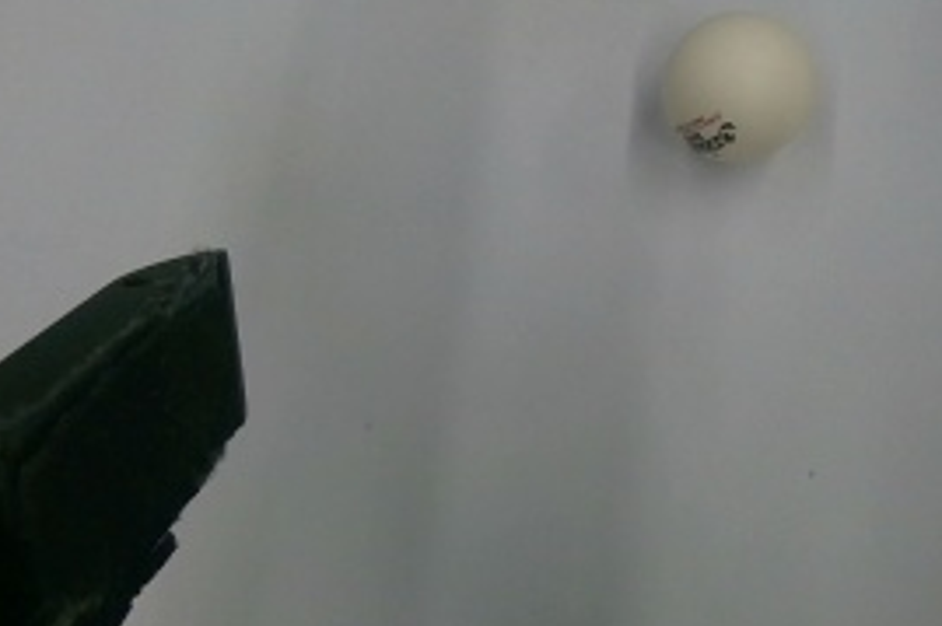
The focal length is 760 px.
what is distance of the ball to the camera
Answer in cm. The depth is 19.0cm.
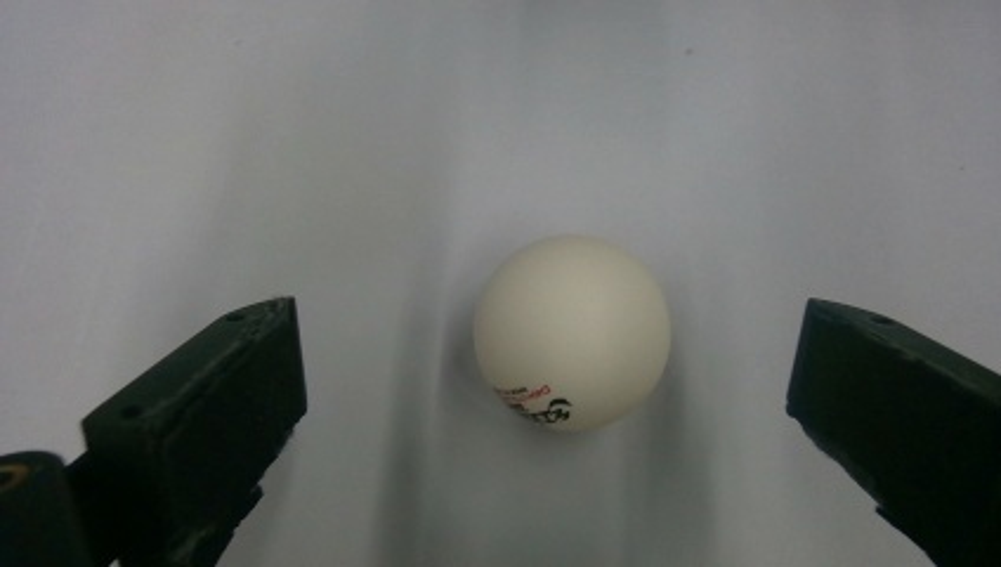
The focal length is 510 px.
what is distance of the ball to the camera
Answer in cm. The depth is 9.1cm.
